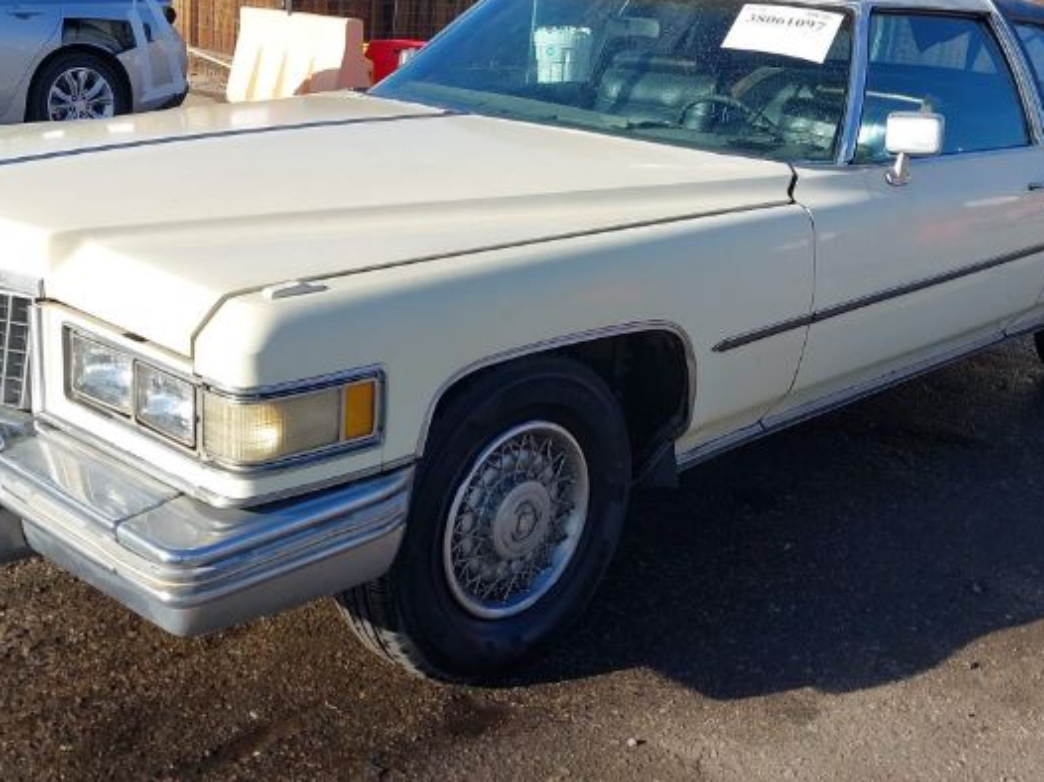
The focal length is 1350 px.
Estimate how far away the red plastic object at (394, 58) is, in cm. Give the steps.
Endpoints: (370, 82), (425, 40)
Physical size ≈ 45.9 cm
Size in pixels = √((425 − 370)² + (82 − 40)²) = 69 px
Distance = focal length × physical size / size in pixels = 1350 × 45.9 / 69 = 898.0 cm
